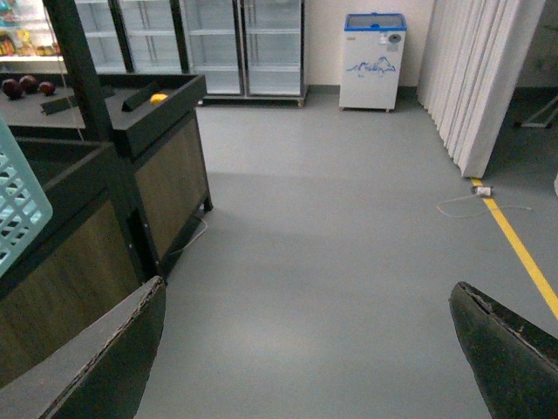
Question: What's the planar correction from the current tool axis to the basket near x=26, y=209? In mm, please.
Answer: 297 left and 123 down

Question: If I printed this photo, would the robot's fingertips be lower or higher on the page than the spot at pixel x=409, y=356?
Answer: higher

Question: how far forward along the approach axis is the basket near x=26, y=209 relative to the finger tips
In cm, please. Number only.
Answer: 26.5

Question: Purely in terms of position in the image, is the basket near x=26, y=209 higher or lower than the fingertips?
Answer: higher

